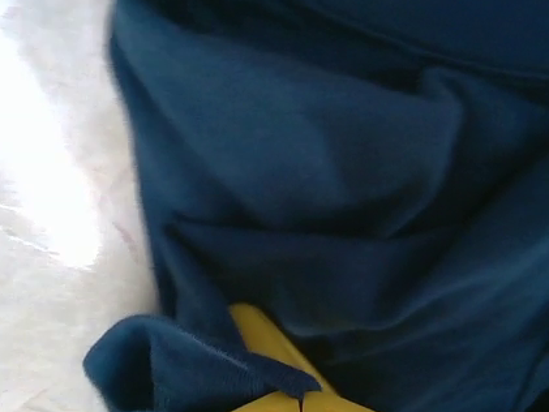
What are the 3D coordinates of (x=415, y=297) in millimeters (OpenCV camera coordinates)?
(37, 24, 131)

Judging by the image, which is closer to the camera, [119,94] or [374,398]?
[119,94]

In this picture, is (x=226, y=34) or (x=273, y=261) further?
(x=273, y=261)

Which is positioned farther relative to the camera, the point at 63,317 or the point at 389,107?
the point at 63,317

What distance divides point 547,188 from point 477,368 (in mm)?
66

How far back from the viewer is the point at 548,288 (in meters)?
0.135

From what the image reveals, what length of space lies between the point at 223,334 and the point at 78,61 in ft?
0.224

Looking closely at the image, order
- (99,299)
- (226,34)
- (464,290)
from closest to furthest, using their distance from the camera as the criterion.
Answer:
(226,34) < (464,290) < (99,299)

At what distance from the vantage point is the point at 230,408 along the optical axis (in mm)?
98

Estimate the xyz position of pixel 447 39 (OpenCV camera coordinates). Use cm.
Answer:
(3.6, -3.4, 10.5)

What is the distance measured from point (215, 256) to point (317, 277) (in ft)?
0.089

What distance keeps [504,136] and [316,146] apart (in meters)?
0.043

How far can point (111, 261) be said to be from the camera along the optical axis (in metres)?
0.148

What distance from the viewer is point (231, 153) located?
117 mm

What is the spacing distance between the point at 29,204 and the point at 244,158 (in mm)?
60

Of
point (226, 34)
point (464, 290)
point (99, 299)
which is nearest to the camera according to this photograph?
point (226, 34)

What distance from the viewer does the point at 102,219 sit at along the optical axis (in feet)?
0.455

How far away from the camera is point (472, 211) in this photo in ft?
0.411

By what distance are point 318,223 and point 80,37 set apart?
67 mm

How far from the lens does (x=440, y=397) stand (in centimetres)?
16.2

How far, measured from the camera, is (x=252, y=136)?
114 millimetres

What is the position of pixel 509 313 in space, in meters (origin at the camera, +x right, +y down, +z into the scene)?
(0.066, 0.030, 0.139)

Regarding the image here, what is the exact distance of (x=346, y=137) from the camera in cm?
11.3
